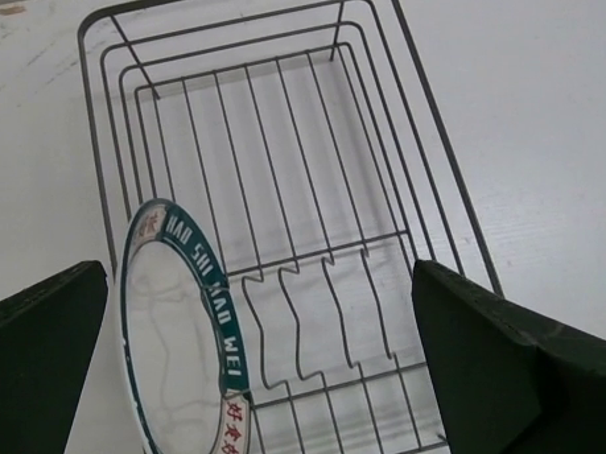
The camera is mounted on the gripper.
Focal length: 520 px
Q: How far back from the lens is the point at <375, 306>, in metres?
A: roughly 0.455 m
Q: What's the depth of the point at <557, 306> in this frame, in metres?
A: roughly 0.464 m
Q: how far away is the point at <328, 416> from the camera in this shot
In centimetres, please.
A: roughly 43.1 cm
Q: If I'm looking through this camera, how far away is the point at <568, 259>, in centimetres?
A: roughly 47.4 cm
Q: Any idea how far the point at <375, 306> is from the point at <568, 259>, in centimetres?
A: roughly 18.0 cm
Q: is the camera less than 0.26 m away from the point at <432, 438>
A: no
